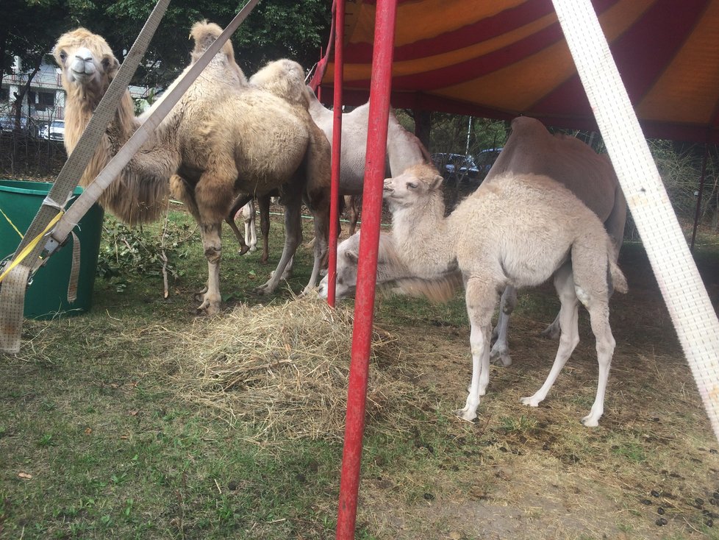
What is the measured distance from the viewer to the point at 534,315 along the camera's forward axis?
20.2 feet

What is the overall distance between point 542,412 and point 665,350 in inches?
86.3

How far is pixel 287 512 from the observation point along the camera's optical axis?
2.48m

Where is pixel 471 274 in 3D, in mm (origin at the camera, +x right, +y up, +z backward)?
(683, -25, -3551)

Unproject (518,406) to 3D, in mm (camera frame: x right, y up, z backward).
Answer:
(1041, -892, -3814)

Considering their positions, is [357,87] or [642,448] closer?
[642,448]

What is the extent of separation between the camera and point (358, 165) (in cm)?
702

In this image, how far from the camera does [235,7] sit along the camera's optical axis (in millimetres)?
13969

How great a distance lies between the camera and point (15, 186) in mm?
4867

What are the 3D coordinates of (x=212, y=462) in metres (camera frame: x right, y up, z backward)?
(-0.71, -0.92, -2.79)

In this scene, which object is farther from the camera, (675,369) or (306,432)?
(675,369)

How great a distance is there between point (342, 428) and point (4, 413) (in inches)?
69.5

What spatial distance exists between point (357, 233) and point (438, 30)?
74.6 inches

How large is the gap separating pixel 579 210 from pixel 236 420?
8.04ft

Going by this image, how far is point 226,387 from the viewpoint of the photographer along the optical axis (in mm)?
3547

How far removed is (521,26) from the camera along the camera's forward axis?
5176mm

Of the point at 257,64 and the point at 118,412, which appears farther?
the point at 257,64

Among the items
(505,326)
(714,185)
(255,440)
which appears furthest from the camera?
(714,185)

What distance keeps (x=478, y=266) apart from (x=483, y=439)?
3.30 ft

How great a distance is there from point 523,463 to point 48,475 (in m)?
2.31

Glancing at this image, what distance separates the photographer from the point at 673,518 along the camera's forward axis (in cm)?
273

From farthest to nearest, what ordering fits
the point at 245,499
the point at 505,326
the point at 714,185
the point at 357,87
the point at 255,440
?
1. the point at 714,185
2. the point at 357,87
3. the point at 505,326
4. the point at 255,440
5. the point at 245,499

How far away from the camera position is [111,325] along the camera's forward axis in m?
4.41
